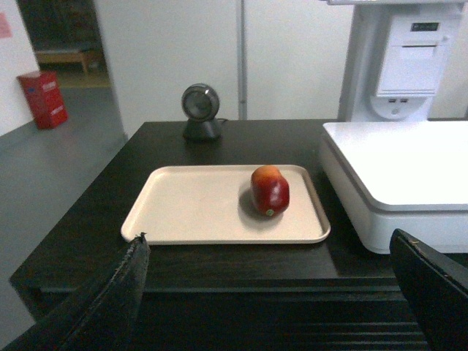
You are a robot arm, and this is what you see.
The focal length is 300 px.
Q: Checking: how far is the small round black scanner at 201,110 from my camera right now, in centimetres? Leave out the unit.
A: 71.4
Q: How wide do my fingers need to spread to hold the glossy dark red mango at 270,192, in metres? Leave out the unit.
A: 0.057
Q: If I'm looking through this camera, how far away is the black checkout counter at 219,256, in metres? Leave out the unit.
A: 0.396
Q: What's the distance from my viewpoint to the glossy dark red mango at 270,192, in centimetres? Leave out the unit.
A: 43.2
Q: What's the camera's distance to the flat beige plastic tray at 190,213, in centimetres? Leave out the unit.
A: 47.5
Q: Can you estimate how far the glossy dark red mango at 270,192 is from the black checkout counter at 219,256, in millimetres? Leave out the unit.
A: 116
